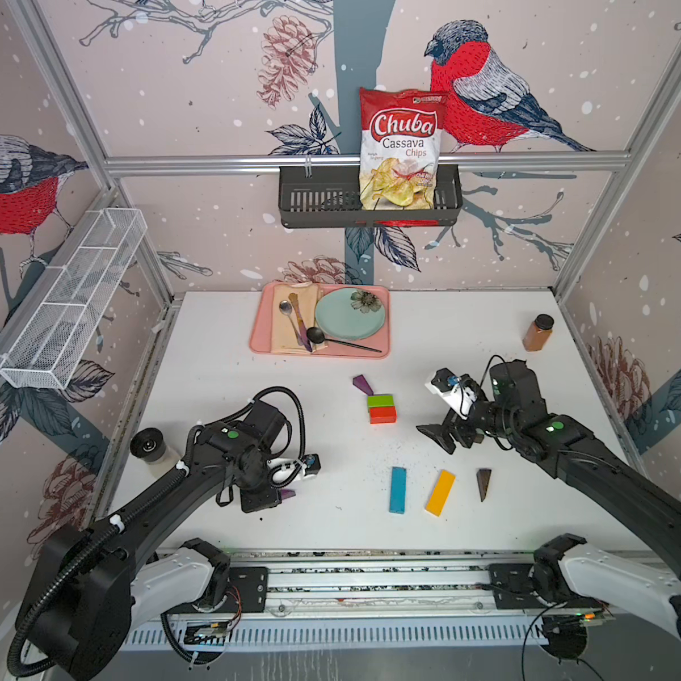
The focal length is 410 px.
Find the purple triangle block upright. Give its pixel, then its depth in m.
(360, 381), 1.006 m
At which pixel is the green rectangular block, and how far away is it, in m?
(373, 400), 0.983 m
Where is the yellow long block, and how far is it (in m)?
(438, 498), 0.852 m
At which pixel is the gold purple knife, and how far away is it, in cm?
(293, 296), 121.6 cm
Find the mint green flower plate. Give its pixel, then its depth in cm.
(350, 313), 116.5 cm
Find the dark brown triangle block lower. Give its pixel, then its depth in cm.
(483, 474), 85.9 cm
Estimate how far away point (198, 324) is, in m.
1.161
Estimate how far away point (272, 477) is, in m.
0.712
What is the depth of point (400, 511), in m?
0.828
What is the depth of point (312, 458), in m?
0.733
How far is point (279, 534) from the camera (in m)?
0.826
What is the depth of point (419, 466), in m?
0.897
